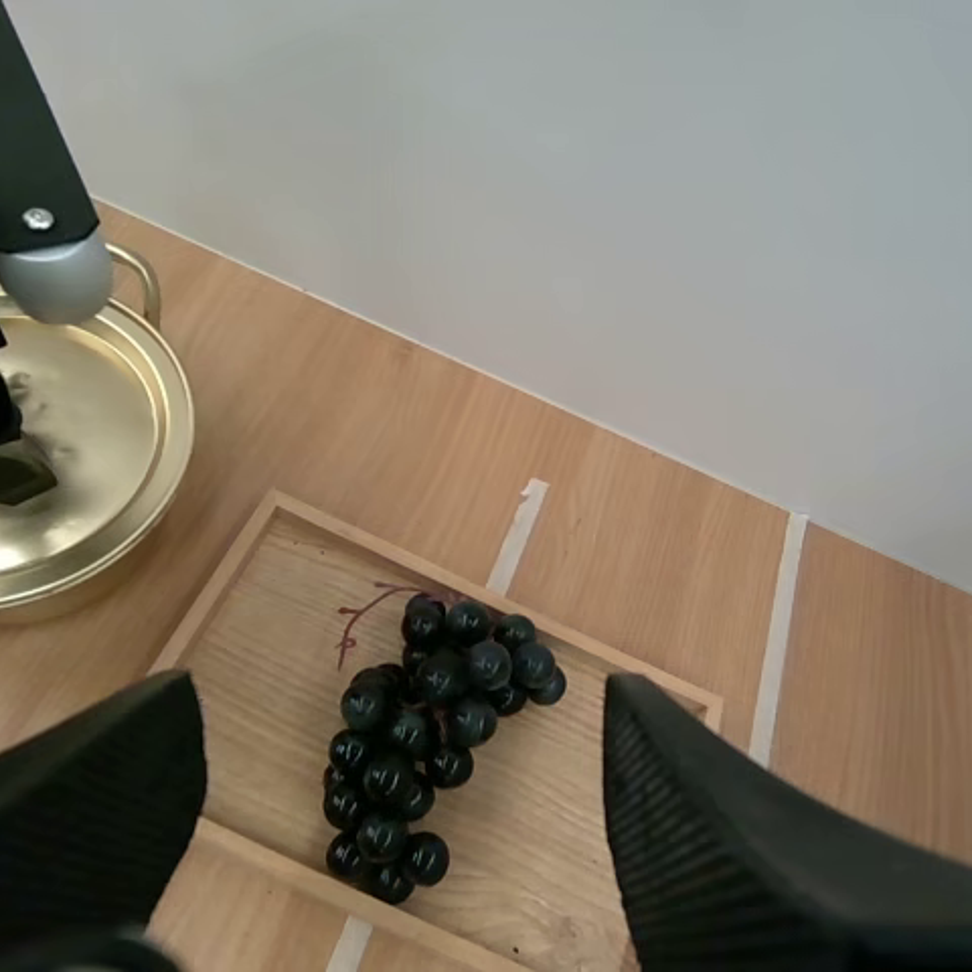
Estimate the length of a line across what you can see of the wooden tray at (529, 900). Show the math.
Actual size ≈ 15.7 cm
Opposite edges: (346, 908), (491, 594)
Size in the image = √((491 - 346)² + (908 - 594)²) = 346 px
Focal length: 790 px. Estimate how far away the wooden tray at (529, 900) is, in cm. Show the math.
Depth = focal length × actual size / size in the image = 790 × 15.7 / 346 = 35.8 cm
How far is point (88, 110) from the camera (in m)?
0.451
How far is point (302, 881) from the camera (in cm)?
32.4
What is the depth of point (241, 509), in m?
0.425
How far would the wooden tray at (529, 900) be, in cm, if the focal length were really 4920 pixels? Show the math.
Depth = focal length × actual size / size in the image = 4920 × 15.7 / 346 = 223.2 cm
